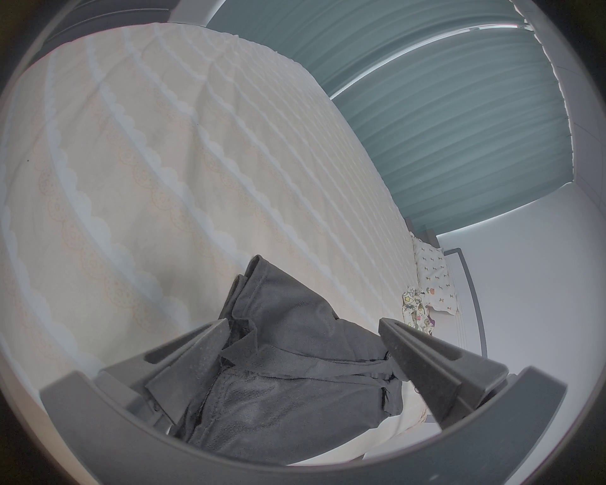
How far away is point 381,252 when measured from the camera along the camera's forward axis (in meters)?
0.520

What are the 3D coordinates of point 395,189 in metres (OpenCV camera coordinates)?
(0.935, -0.530, 1.463)

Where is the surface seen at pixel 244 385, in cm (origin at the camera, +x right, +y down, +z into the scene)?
(-5.1, 12.4, 11.0)

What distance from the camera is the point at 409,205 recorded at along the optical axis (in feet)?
5.002

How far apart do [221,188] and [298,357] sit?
0.204 metres

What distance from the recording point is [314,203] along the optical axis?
0.968ft

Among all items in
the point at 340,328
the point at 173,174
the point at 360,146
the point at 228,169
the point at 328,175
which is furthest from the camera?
the point at 360,146

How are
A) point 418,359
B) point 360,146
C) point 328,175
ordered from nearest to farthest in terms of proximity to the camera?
point 418,359 → point 328,175 → point 360,146

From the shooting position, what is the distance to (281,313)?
0.549 ft

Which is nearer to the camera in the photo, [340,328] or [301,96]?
[340,328]

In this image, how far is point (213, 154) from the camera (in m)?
0.167

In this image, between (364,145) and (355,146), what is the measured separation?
25.44 inches

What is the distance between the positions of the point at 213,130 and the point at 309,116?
1.265 feet

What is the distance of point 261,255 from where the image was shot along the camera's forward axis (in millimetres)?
181

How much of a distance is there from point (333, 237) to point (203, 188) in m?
0.231

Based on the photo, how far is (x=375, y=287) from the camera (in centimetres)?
39.7

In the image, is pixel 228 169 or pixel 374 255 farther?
pixel 374 255

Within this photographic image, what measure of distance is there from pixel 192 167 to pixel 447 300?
1.586 metres

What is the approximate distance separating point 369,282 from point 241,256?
1.056 ft

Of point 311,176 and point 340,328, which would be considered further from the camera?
point 311,176

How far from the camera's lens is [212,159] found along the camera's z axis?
0.537ft

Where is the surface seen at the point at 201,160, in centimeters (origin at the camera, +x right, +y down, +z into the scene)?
(-11.2, -9.1, 15.3)

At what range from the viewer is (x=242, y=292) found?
0.480ft
